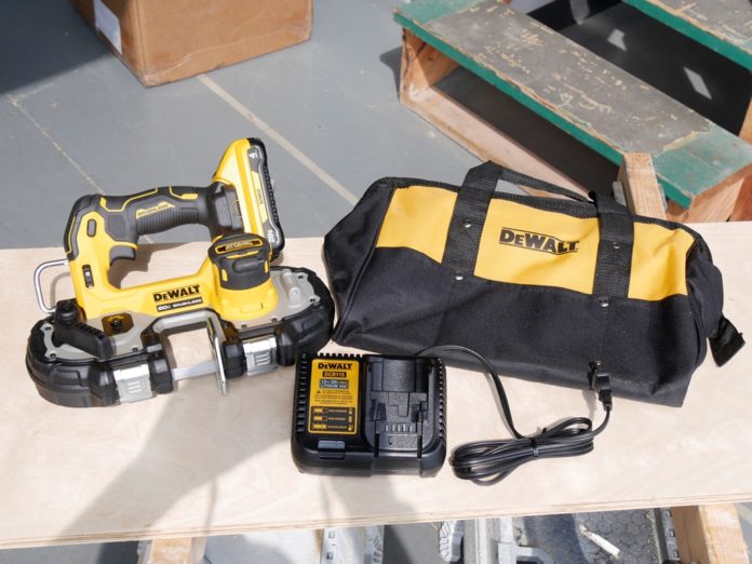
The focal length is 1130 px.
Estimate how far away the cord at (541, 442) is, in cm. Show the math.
Opposite edges: (417, 353), (609, 420)
Physical size ≈ 22.2 cm
Size in pixels = sqrt((609 - 417)^2 + (420 - 353)^2) = 203 px
Distance = focal length * physical size / size in pixels = 1130 * 22.2 / 203 = 123.6 cm
